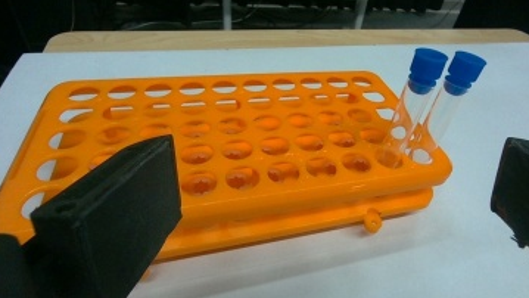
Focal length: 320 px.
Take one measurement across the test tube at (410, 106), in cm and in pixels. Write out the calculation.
True span ≈ 7.2 cm
Edge pixels: (387, 165), (433, 50)
Span in pixels = √((433 - 387)² + (165 - 50)²) = 124 px
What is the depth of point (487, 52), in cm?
48.3
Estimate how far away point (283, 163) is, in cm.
18.5
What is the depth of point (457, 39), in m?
0.560
